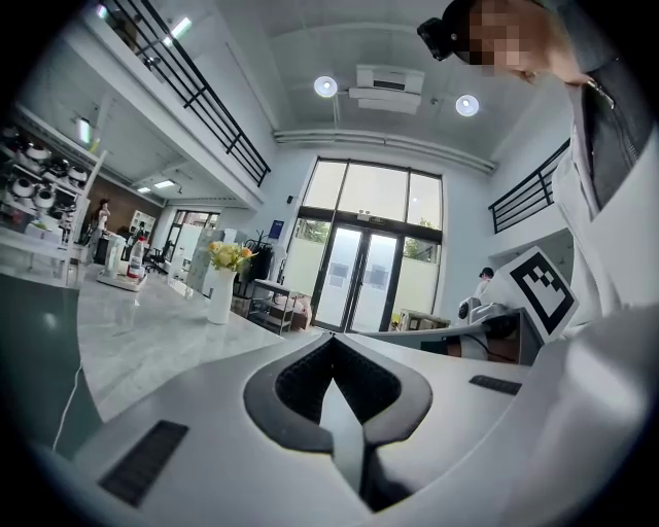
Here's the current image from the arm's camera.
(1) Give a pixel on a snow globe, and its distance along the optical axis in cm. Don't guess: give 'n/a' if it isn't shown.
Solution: n/a
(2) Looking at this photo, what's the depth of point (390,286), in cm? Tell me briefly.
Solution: Estimated at 472 centimetres.
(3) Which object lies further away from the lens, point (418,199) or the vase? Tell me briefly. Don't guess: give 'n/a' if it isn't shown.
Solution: Farther: point (418,199)
